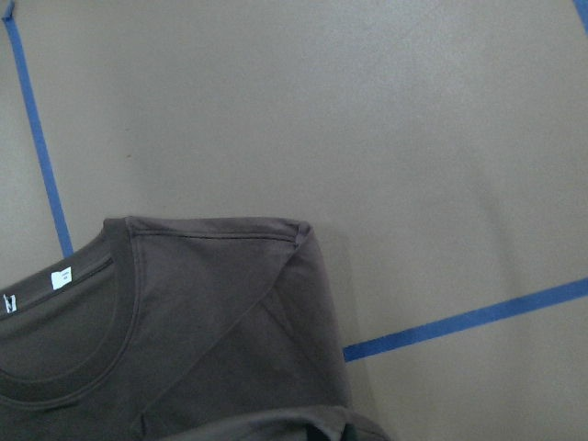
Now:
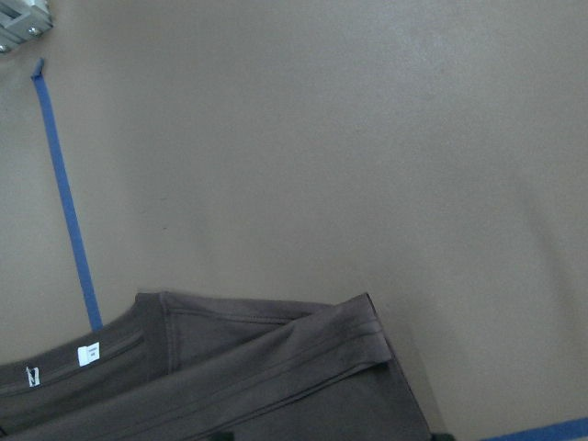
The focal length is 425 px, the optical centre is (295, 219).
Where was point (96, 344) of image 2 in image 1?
[68, 269]
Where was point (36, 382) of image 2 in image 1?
[13, 308]
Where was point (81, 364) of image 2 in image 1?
[55, 287]
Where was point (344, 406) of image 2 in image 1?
[294, 309]
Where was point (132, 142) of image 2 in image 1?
[98, 77]
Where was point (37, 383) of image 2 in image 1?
[14, 309]
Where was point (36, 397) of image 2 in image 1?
[13, 322]
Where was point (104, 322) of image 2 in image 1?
[74, 248]
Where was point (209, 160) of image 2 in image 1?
[169, 90]
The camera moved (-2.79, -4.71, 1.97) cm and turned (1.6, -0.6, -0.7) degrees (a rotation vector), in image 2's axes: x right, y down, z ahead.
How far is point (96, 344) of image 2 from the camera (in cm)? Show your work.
In image 1: (68, 269)
Lens distortion: small
Corrected for the turn = (68, 269) rotated by (-1.6, 0.6, 0.7) degrees = (72, 278)
Shift in y = 278 - 344 = -66 px
Pixels from centre = 278 - 219 = 59 px
Depth = (focal length * move down - pixels from centre * move ahead) / shift = (425 * (-4.71) - 59 * 1.97) / (-66) = (-2001.75 - 116.23) / (-66) = -2117.98 / (-66) = 32.1 cm
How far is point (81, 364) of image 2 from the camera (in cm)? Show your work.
In image 1: (55, 287)
Lens distortion: small
Corrected for the turn = (55, 287) rotated by (-1.6, 0.6, 0.7) degrees = (59, 296)
Shift in y = 296 - 364 = -68 px
Pixels from centre = 296 - 219 = 77 px
Depth = (focal length * move down - pixels from centre * move ahead) / shift = (425 * (-4.71) - 77 * 1.97) / (-68) = (-2001.75 - 151.69) / (-68) = -2153.44 / (-68) = 31.7 cm
